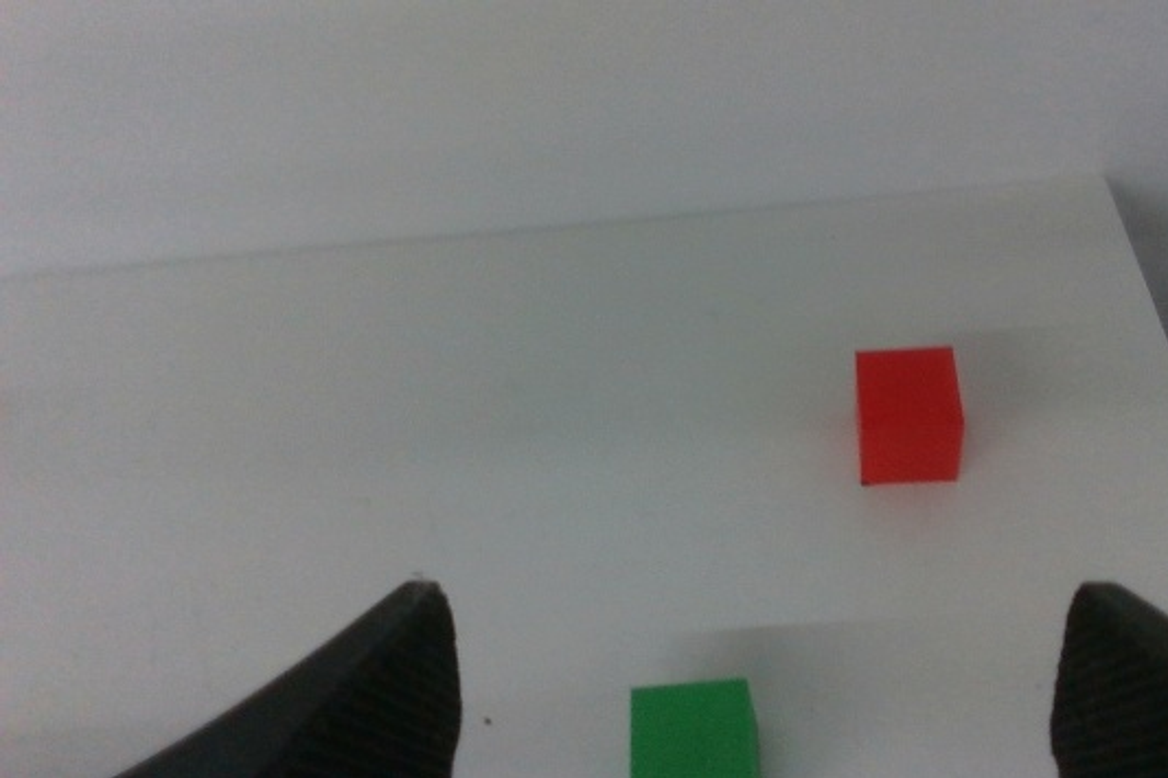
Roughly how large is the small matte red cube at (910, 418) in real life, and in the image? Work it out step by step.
Actual size ~ 6.7 cm
Opposite edges: (907, 348), (913, 480)
Size in the image = sqrt((913 - 907)**2 + (480 - 348)**2) = 132 px
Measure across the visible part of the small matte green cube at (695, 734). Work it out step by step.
Actual size ~ 5.0 cm
Opposite edges: (632, 734), (757, 734)
Size in the image = 757 - 632 = 125 px
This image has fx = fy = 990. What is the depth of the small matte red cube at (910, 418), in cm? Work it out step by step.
Distance = focal length * actual size / size in the image = 990 * 6.7 / 132 = 50.2 cm
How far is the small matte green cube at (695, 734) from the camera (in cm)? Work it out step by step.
Distance = focal length * actual size / size in the image = 990 * 5.0 / 125 = 39.6 cm
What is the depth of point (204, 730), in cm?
8.4
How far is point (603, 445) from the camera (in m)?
0.553
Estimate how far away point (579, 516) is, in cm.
52.6
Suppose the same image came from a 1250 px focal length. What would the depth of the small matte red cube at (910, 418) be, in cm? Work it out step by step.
Distance = focal length * actual size / size in the image = 1250 * 6.7 / 132 = 63.4 cm
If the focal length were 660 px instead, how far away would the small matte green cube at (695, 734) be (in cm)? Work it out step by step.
Distance = focal length * actual size / size in the image = 660 * 5.0 / 125 = 26.4 cm
